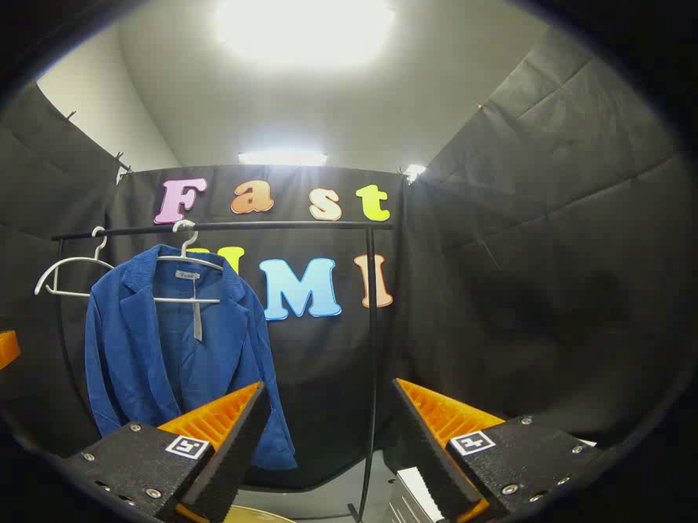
The point at [177, 179] closer than the point at [405, 107]? Write 1 for yes and 0 for no.
Answer:
1
Between the black garment rail @ [216, 228] and the point at [339, 408], which is at greater depth?
Answer:
the point at [339, 408]
In this picture, how far from the camera is the point at [438, 281]? A rough figure will do. Spell it out.
Answer:
one thousand sixty-seven millimetres
